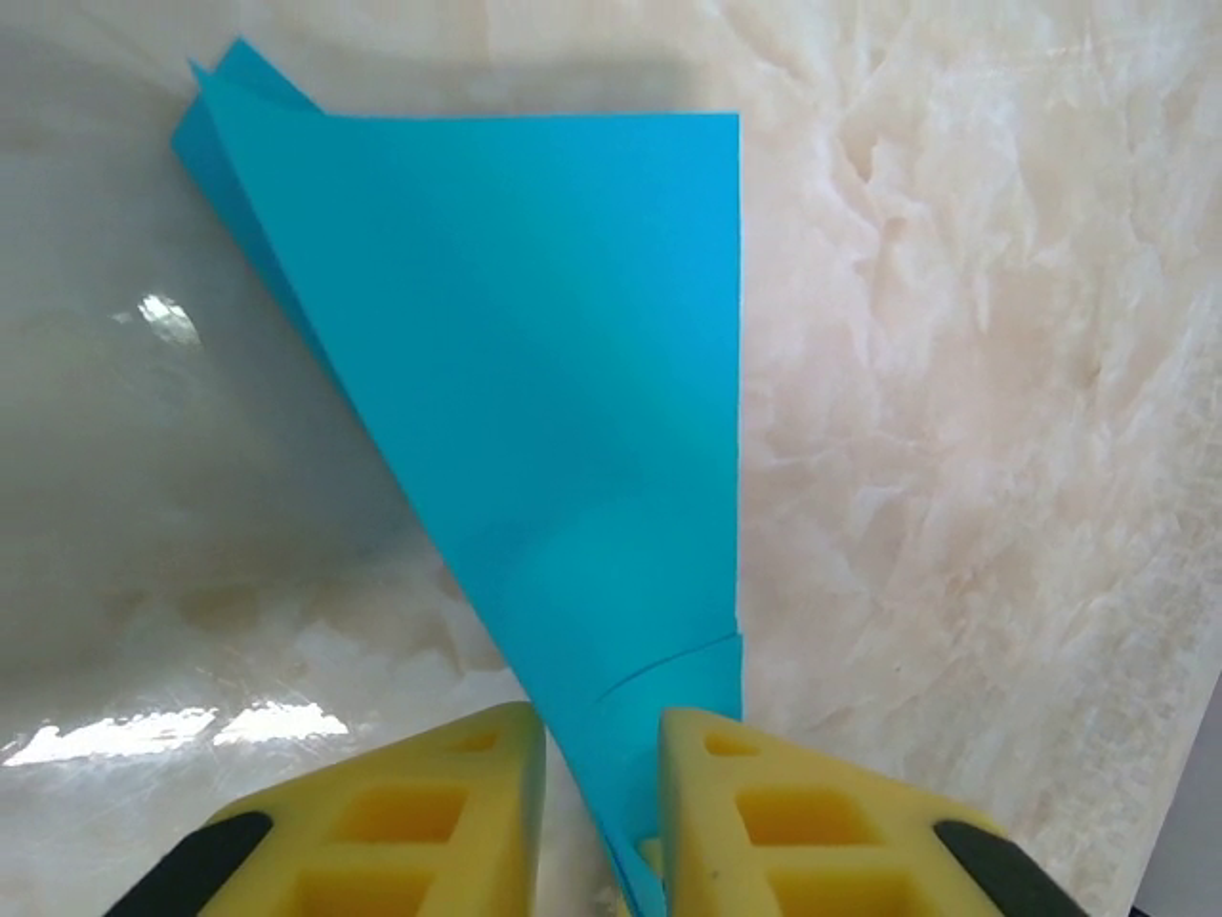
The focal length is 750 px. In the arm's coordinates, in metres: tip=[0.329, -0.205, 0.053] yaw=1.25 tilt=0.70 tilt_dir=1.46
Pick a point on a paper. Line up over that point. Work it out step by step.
Paper: pixel (510, 287)
Spot straight below the gripper: (451, 615)
Error right in the image ≈ 0.008 m
Error up in the image ≈ 0.053 m
Image right, in the arm's axes = (cos(yaw), sin(yaw)) = (cos(1.25), sin(1.25)) = (0.315, 0.949)
Image up, in the arm's axes = (-sin(yaw), cos(yaw)) = (-0.949, 0.315)
Move = error right × image right + error up × image up = 0.008 × (0.315, 0.949) + 0.053 × (-0.949, 0.315) = (-0.048, 0.024) m
Target = tip + move = (0.329, -0.205) + (-0.048, 0.024) = (0.281, -0.181) m
Distance to move = √((-0.048)² + 0.024²) = 0.054 m
Already lined up (within 0.02 m)? 0.054 ≥ 0.02, so no
